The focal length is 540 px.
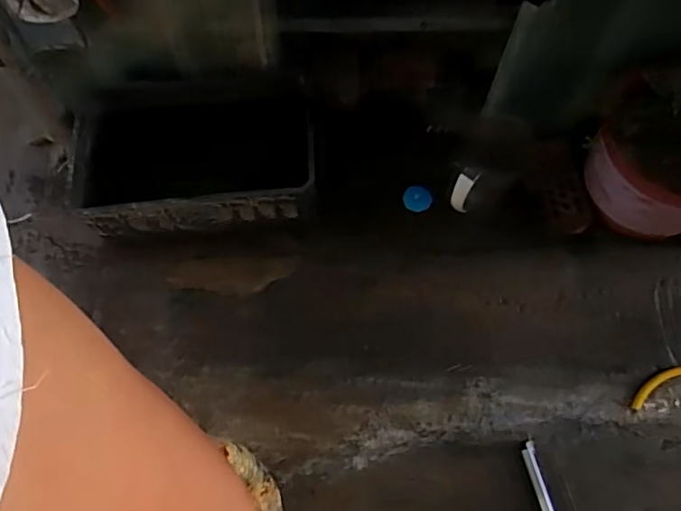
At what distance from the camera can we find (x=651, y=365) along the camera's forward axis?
126.0 centimetres

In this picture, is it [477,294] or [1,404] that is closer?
[1,404]

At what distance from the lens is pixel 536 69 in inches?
46.46

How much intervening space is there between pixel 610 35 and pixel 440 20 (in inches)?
13.96

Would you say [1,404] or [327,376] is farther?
[327,376]

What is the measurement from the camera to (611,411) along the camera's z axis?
1.23 m

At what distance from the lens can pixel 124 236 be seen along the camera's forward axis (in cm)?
129.0

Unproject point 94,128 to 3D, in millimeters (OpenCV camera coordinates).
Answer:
(-581, -299, 1285)

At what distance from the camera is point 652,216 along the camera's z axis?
1193 mm

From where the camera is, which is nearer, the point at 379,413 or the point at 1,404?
the point at 1,404

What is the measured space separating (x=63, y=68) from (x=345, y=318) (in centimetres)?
87.0

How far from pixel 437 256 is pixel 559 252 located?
0.945 ft

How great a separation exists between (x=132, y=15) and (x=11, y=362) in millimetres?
1215

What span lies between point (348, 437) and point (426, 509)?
22.7cm

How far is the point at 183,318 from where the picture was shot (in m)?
1.28

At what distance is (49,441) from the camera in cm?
19.5

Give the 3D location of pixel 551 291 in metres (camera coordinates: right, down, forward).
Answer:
(0.498, 0.084, 1.286)

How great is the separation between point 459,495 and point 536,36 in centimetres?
98.8

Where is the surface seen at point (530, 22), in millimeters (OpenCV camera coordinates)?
(380, -466, 1088)

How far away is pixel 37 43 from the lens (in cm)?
123.0

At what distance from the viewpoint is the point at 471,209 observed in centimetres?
135.4
